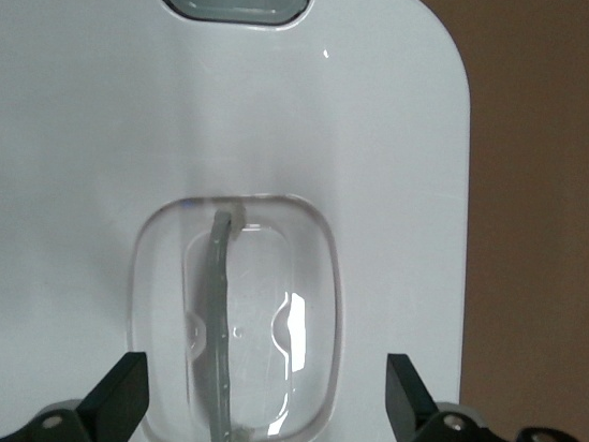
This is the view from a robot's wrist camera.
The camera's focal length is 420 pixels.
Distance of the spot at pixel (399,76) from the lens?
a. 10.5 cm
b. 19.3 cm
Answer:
b.
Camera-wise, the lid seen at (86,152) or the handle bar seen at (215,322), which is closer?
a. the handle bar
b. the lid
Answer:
b.
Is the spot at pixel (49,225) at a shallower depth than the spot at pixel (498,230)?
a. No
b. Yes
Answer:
b.
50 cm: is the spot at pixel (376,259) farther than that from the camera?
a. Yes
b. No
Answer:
b.
